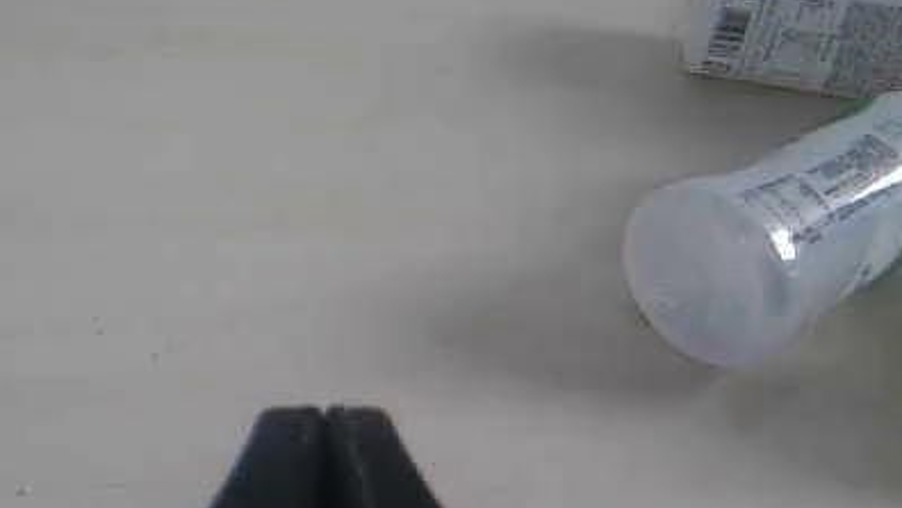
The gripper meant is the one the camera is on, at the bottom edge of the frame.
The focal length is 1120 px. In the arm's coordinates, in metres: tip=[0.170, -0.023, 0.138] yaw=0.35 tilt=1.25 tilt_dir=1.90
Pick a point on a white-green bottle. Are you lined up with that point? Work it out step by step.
White-green bottle: at (805, 217)
Going straight down, the gripper lands: below the image
Error right in the image ~ 0.161 m
Error up in the image ~ 0.204 m
Image right, in the arm's axes = (cos(yaw), sin(yaw)) = (cos(0.35), sin(0.35)) = (0.939, 0.343)
Image up, in the arm's axes = (-sin(yaw), cos(yaw)) = (-0.343, 0.939)
Move = error right * image right + error up * image up = 0.161 * (0.939, 0.343) + 0.204 * (-0.343, 0.939) = (0.081, 0.247) m
Goal = tip + move = (0.170, -0.023) + (0.081, 0.247) = (0.251, 0.224) m
Distance to move = sqrt(0.081**2 + 0.247**2) = 0.260 m
Lined up (within 0.02 m)? 0.260 >= 0.02, so no
